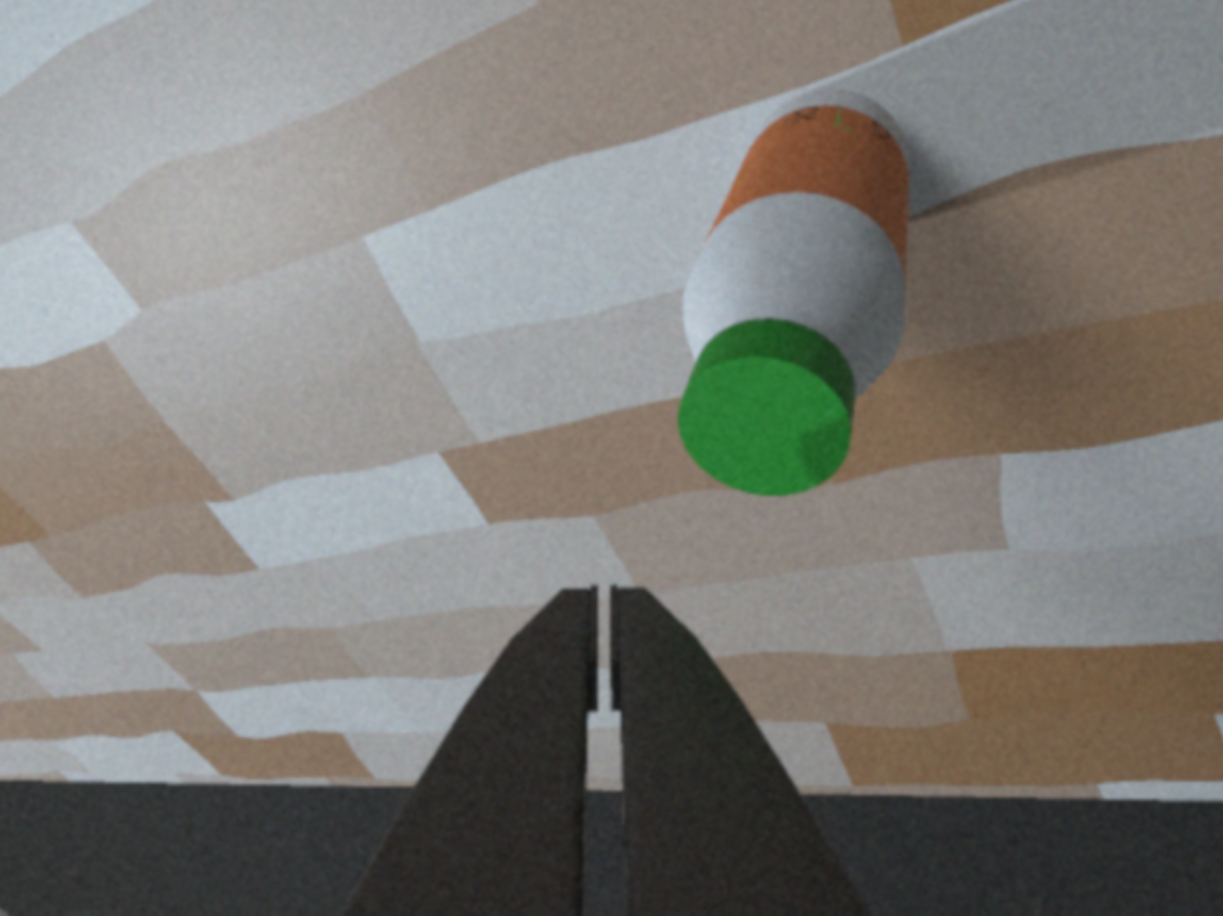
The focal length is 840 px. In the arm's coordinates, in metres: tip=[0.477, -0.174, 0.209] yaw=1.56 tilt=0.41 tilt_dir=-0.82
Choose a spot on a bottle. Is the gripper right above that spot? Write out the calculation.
Bottle: at (797, 295)
Spot straight below the gripper: (748, 232)
Offset right in the picture ≈ 0.023 m
Offset up in the picture ≈ 0.037 m, ignoring height (the point only appears below the landing spot because of the viewpoint)
Picture right, in the arm's axes = (cos(yaw), sin(yaw)) = (cos(1.56), sin(1.56)) = (0.011, 1.000)
Picture up, in the arm's axes = (-sin(yaw), cos(yaw)) = (-1.000, 0.011)
Move = offset right × picture right + offset up × picture up = 0.023 × (0.011, 1.000) + 0.037 × (-1.000, 0.011) = (-0.037, 0.023) m
New position = tip + move = (0.477, -0.174) + (-0.037, 0.023) = (0.440, -0.151) m
Length of the move = √((-0.037)² + 0.023²) = 0.044 m
Lined up (within 0.02 m)? 0.044 ≥ 0.02, so no
